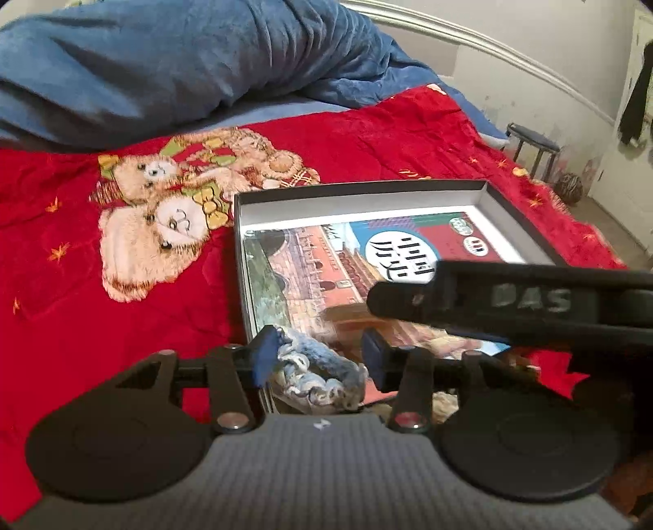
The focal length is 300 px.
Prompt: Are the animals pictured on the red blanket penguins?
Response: No, they look like teddy bears.

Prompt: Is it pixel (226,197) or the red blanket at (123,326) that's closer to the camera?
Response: red blanket at (123,326)

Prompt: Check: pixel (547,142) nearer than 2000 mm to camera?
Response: Yes.

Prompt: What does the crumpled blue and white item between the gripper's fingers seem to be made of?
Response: It seems to be made of soft fabric or yarn.

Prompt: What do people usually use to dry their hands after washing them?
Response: A towel

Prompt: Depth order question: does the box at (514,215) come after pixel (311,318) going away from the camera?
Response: Yes.

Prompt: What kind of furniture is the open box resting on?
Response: A bed

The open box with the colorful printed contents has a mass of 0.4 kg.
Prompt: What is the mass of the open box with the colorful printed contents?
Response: The open box has a mass of 0.4 kg.

